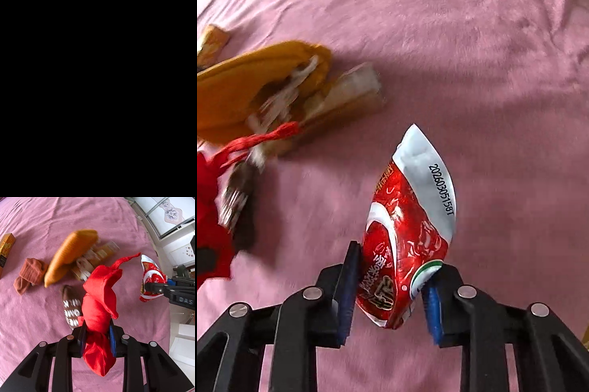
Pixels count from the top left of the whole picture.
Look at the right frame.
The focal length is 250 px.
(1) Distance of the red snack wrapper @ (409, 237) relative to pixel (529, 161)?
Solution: approx. 117 mm
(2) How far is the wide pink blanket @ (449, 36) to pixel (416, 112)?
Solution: approx. 75 mm
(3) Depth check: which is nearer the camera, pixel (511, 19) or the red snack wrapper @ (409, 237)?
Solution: the red snack wrapper @ (409, 237)
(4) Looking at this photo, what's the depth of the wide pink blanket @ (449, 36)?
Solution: approx. 168 mm
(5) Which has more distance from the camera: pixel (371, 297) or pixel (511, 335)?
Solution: pixel (371, 297)
